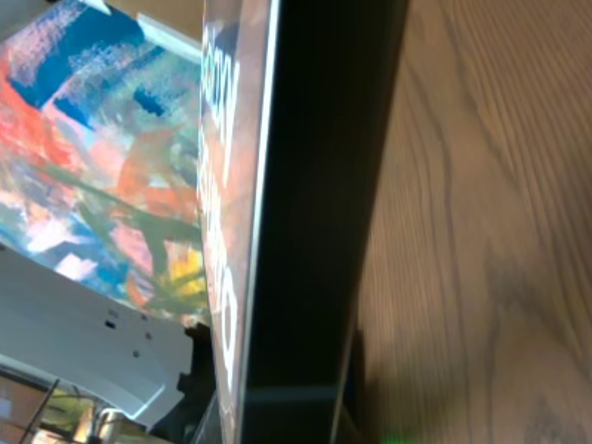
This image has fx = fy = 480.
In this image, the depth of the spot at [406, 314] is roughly seventeen inches.
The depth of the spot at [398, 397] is fifteen inches.
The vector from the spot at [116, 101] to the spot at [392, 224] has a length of twenty-four inches.
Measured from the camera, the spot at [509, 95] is sixteen inches away.
